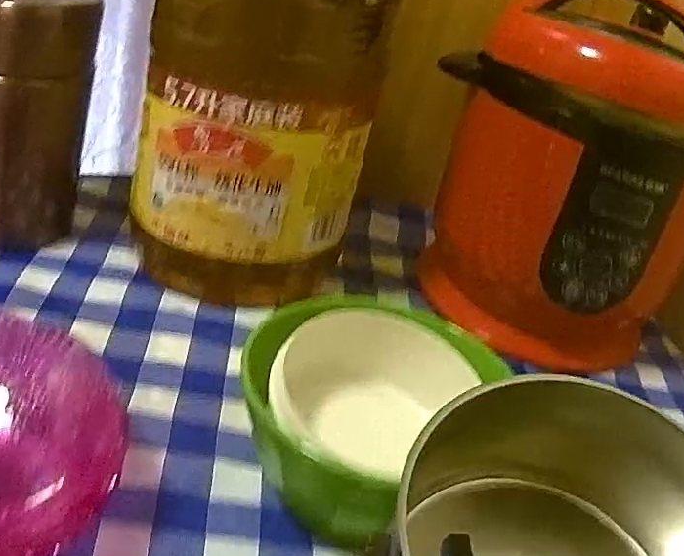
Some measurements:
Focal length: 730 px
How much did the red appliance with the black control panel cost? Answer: Can't tell from the photo.
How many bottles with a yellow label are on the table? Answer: There is one bottle with a yellow label.
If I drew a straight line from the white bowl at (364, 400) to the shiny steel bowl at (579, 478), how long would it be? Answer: Approx. 206 mm
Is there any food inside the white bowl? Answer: No, the white bowl is empty.
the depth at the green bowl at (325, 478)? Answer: Approx. 309 mm
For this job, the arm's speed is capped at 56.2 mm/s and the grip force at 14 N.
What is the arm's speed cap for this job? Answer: 56.2 mm/s
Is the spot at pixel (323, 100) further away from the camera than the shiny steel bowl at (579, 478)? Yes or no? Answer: Yes
